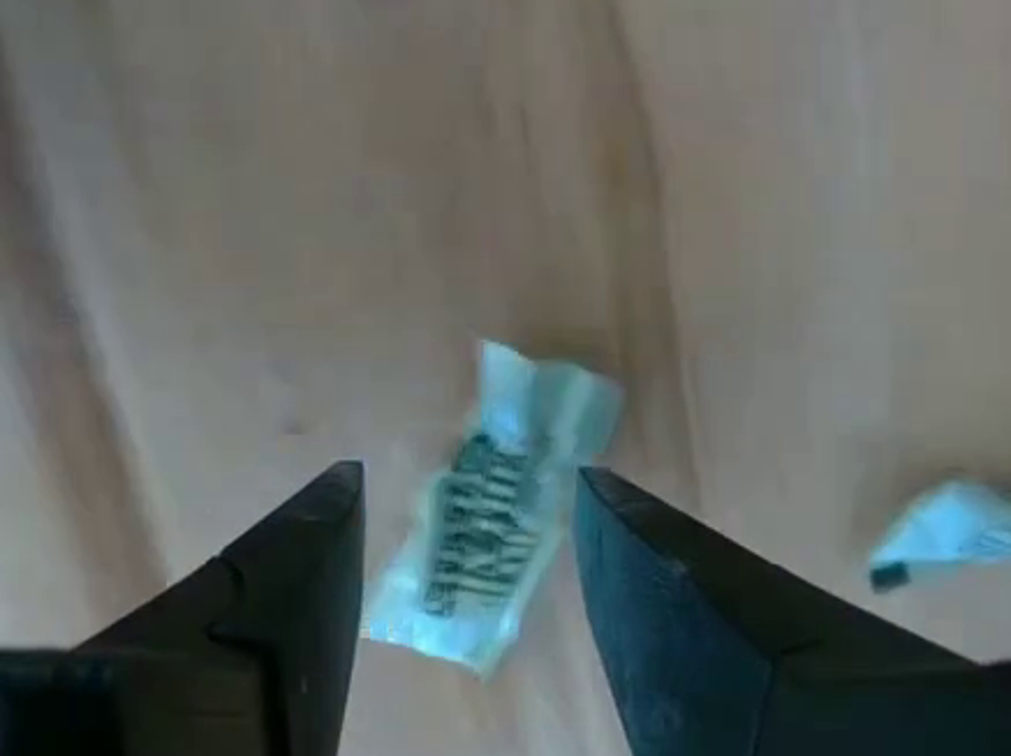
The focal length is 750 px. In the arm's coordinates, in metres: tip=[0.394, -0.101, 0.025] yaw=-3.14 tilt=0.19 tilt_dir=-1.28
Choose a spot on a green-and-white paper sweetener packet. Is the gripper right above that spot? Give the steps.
Green-and-white paper sweetener packet: pixel (456, 586)
Where the gripper would land: (477, 468)
Offset right in the image ≈ -0.003 m
Offset up in the image ≈ -0.022 m
Image right, in the arm's axes = (cos(yaw), sin(yaw)) = (cos(-3.14), sin(-3.14)) = (-1.000, -0.002)
Image up, in the arm's axes = (-sin(yaw), cos(yaw)) = (0.002, -1.000)
Move = offset right × image right + offset up × image up = -0.003 × (-1.000, -0.002) + (-0.022) × (0.002, -1.000) = (0.003, 0.022) m
New position = tip + move = (0.394, -0.101) + (0.003, 0.022) = (0.397, -0.079) m
Distance to move = √(0.003² + 0.022²) = 0.022 m
Lined up (within 0.02 m)? 0.022 ≥ 0.02, so no
